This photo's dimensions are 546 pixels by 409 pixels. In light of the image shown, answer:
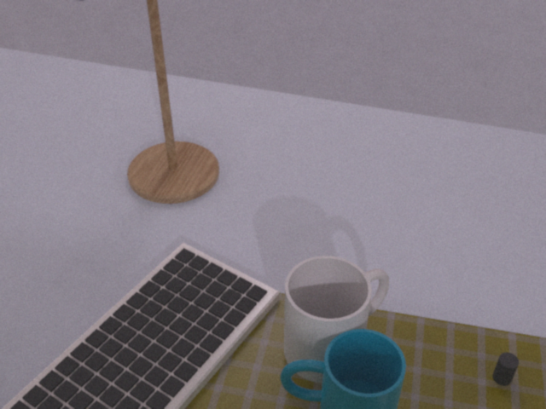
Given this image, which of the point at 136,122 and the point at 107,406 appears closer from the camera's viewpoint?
the point at 107,406

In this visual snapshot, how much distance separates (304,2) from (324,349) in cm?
296.5

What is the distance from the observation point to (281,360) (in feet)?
2.121

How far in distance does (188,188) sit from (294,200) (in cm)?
13.1

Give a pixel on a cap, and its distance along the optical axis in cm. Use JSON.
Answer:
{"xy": [505, 369], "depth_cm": 60.9}

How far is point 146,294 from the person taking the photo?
68.7cm

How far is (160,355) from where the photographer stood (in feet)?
2.067

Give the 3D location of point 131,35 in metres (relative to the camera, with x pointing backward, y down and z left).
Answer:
(-3.080, -0.778, 0.649)

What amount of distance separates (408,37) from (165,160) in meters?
2.439

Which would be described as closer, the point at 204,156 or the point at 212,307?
the point at 212,307

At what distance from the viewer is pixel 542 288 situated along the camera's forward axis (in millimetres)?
714

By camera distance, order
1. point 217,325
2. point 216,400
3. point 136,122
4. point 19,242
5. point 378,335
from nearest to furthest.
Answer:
point 378,335, point 216,400, point 217,325, point 19,242, point 136,122

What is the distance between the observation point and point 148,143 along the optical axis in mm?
908

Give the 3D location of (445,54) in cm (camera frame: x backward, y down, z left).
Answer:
(-294.8, -66.2, -76.0)

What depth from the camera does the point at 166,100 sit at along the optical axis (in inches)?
30.56

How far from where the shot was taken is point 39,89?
101.2 cm

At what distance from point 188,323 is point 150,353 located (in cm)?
4.8

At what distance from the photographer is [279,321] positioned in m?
0.681
